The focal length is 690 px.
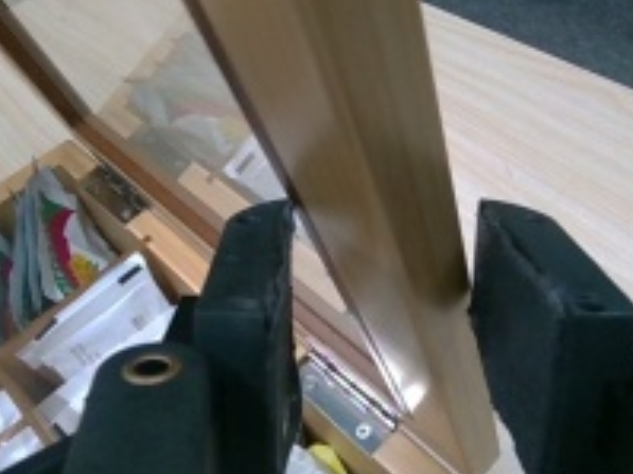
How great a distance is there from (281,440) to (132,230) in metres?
0.209

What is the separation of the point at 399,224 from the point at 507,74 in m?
0.361

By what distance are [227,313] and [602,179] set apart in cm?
32.9

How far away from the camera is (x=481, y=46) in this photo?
1.438 ft

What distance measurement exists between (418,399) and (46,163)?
0.706ft

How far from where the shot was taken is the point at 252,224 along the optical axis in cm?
9.3

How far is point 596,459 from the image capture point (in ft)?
0.250

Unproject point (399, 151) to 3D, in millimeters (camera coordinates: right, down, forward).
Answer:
(9, -10, 79)

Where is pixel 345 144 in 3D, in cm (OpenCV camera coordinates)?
(0.3, -1.0, 7.5)

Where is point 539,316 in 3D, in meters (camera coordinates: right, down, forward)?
(0.024, 0.009, 0.076)

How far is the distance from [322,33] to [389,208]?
2.6cm

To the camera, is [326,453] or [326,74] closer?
[326,74]

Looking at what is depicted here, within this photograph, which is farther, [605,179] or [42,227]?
[605,179]

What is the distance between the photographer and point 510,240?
8.8 centimetres

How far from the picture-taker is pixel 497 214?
0.095 metres

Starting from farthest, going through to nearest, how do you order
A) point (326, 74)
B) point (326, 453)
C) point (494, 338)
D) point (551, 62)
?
point (551, 62) > point (326, 453) > point (494, 338) > point (326, 74)

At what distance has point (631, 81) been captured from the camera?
1.302m

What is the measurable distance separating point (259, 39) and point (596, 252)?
0.961 feet

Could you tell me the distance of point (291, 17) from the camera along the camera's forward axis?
0.211ft

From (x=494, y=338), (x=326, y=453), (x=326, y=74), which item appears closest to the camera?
(x=326, y=74)

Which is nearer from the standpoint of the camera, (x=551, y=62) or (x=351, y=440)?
(x=351, y=440)

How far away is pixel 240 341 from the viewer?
72 mm

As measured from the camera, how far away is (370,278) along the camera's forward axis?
0.357 feet
